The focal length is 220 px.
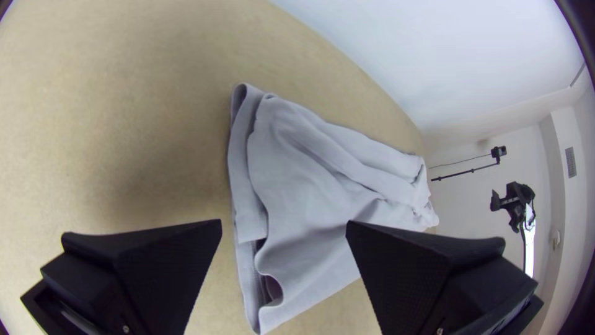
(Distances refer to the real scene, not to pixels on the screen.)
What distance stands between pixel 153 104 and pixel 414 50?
20.82 inches

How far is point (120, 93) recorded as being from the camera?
103 mm

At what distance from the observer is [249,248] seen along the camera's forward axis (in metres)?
0.15

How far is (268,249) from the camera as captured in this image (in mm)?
147

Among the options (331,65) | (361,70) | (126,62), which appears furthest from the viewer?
(361,70)

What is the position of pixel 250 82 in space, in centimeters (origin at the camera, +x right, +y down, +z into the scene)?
(-3.1, -8.0, 18.4)

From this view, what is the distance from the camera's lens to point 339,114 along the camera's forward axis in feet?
0.94

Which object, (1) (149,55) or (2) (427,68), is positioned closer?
(1) (149,55)

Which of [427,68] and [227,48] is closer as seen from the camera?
[227,48]

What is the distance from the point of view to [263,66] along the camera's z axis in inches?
7.88

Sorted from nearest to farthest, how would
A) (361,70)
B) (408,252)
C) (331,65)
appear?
(408,252) → (331,65) → (361,70)

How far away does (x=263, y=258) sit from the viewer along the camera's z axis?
147mm

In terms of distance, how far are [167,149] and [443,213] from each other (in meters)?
1.88

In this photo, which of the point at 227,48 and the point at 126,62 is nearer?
the point at 126,62

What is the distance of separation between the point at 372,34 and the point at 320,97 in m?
0.24

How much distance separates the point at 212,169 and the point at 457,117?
1110 millimetres

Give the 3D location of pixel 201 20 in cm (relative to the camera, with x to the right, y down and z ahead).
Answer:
(-7.8, -14.2, 15.6)

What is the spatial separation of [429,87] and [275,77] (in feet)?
1.99

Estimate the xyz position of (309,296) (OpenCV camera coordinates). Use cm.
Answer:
(2.3, 11.3, 16.8)

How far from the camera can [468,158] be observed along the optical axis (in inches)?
47.86

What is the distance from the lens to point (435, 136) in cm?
104.9

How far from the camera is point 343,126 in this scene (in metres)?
0.29

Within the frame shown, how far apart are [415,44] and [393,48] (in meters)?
0.06
